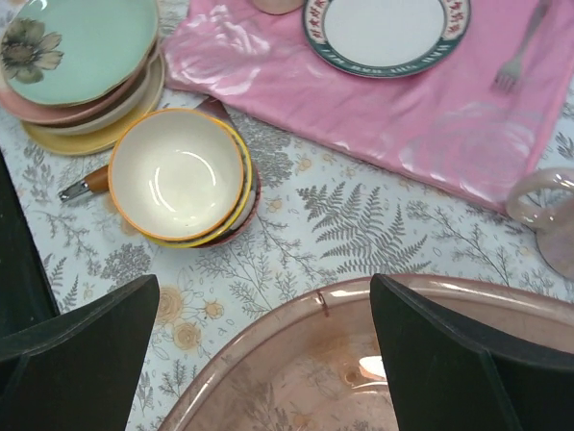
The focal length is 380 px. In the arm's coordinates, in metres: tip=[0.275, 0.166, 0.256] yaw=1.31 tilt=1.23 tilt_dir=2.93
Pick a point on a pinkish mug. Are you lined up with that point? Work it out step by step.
Pinkish mug: pixel (551, 223)
Spot straight below the gripper: (282, 315)
Error right in the image ≈ 0.235 m
Error up in the image ≈ 0.095 m
Image right, in the arm's axes = (cos(yaw), sin(yaw)) = (cos(1.31), sin(1.31)) = (0.258, 0.966)
Image up, in the arm's axes = (-sin(yaw), cos(yaw)) = (-0.966, 0.258)
Move = error right · image right + error up · image up = 0.235 · (0.258, 0.966) + 0.095 · (-0.966, 0.258) = (-0.031, 0.252) m
Goal = tip + move = (0.275, 0.166) + (-0.031, 0.252) = (0.244, 0.418) m
Length of the move = √((-0.031)² + 0.252²) = 0.254 m
Lined up (within 0.02 m)? 0.254 ≥ 0.02, so no
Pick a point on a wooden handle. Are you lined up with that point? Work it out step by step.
Wooden handle: pixel (96, 180)
Spot straight below the gripper: (282, 315)
Error right in the image ≈ -0.226 m
Error up in the image ≈ 0.176 m
Image right, in the arm's axes = (cos(yaw), sin(yaw)) = (cos(1.31), sin(1.31)) = (0.258, 0.966)
Image up, in the arm's axes = (-sin(yaw), cos(yaw)) = (-0.966, 0.258)
Move = error right · image right + error up · image up = -0.226 · (0.258, 0.966) + 0.176 · (-0.966, 0.258) = (-0.228, -0.173) m
Goal = tip + move = (0.275, 0.166) + (-0.228, -0.173) = (0.047, -0.007) m
Length of the move = √((-0.228)² + (-0.173)²) = 0.286 m
Lined up (within 0.02 m)? 0.286 ≥ 0.02, so no
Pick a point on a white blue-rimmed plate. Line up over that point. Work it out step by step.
White blue-rimmed plate: pixel (378, 38)
Spot straight below the gripper: (282, 315)
Error right in the image ≈ 0.109 m
Error up in the image ≈ 0.354 m
Image right, in the arm's axes = (cos(yaw), sin(yaw)) = (cos(1.31), sin(1.31)) = (0.258, 0.966)
Image up, in the arm's axes = (-sin(yaw), cos(yaw)) = (-0.966, 0.258)
Move = error right · image right + error up · image up = 0.109 · (0.258, 0.966) + 0.354 · (-0.966, 0.258) = (-0.314, 0.197) m
Goal = tip + move = (0.275, 0.166) + (-0.314, 0.197) = (-0.039, 0.363) m
Length of the move = √((-0.314)² + 0.197²) = 0.371 m
Lined up to begin with (within 0.02 m)? 0.371 ≥ 0.02, so no
